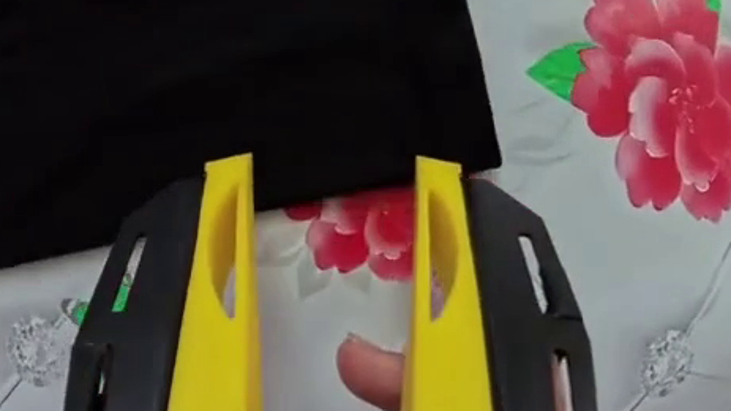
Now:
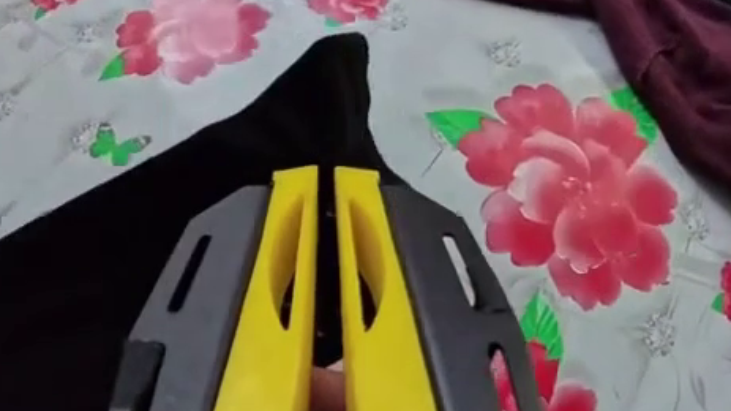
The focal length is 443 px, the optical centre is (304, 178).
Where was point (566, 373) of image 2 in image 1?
[724, 33]
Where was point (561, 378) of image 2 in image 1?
[720, 36]
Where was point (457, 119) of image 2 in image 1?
out of view
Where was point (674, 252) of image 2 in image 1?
out of view
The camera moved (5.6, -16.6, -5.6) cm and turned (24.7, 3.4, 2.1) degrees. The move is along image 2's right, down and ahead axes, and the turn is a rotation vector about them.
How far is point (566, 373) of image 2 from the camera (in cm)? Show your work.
Same point in image 1: (724, 33)
Lens distortion: too large to triangulate
Depth by eye ~ 30.5 cm
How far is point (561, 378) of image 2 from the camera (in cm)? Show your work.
Same point in image 1: (720, 36)
Lens distortion: too large to triangulate
Depth by eye ~ 30.4 cm
